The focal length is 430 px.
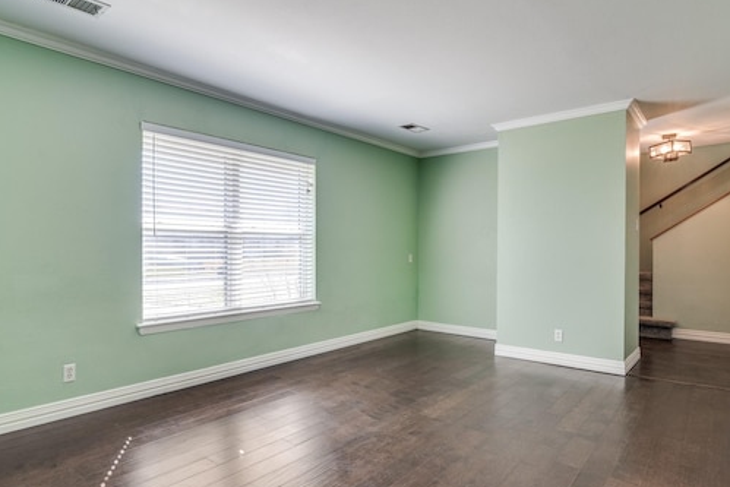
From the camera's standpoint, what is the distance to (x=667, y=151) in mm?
5314

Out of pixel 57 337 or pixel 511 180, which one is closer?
pixel 57 337

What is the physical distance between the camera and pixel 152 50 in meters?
3.13

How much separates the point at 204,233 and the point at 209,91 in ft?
4.22

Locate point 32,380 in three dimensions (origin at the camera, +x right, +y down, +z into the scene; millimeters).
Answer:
(-2279, 943, 2821)

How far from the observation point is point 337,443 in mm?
2684

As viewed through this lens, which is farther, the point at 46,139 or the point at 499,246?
the point at 499,246

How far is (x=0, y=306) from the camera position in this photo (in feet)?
8.89

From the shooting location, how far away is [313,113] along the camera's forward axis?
466cm

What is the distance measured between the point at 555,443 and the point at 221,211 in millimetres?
3260

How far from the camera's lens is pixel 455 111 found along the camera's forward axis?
466 cm

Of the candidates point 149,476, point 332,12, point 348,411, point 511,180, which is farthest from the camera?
point 511,180

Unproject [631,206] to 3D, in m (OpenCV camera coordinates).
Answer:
(2.73, -0.37, 4.59)

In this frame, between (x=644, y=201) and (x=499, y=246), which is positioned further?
(x=644, y=201)

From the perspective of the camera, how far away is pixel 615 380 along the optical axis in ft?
13.6

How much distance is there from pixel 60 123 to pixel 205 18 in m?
1.33

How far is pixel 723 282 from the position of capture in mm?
5943

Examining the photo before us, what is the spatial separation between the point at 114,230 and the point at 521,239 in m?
4.09

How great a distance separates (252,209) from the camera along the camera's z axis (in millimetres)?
4317

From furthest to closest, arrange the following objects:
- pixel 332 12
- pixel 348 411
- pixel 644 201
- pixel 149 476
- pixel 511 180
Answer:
pixel 644 201 > pixel 511 180 > pixel 348 411 > pixel 332 12 > pixel 149 476

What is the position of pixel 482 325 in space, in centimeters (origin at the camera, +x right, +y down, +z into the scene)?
(161, 114, 602)

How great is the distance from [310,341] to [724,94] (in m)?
4.68

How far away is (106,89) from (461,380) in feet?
12.8
